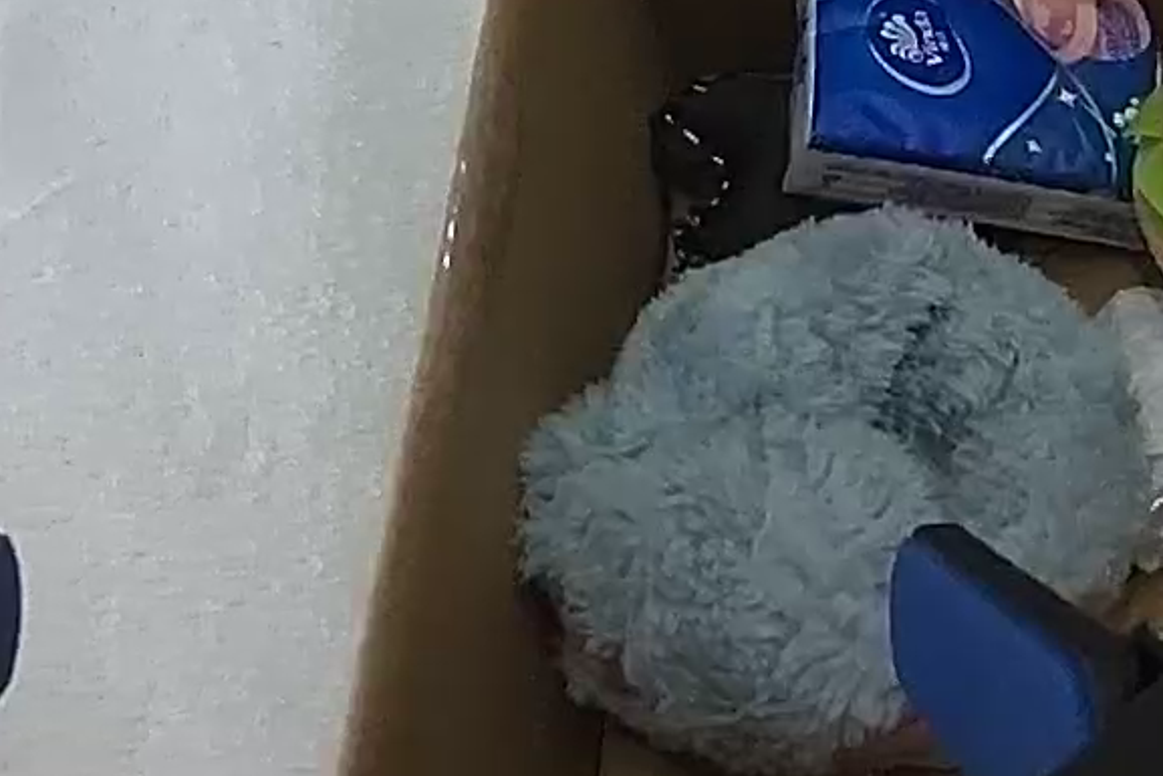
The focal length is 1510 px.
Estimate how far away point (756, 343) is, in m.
0.191
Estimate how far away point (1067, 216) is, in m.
0.235
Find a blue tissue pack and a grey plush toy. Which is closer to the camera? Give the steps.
Blue tissue pack: pixel (942, 85), depth ≈ 23.7 cm
Grey plush toy: pixel (853, 385), depth ≈ 19.0 cm
Depths: 19.0 < 23.7
Closer to the camera: grey plush toy
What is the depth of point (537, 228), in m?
0.214
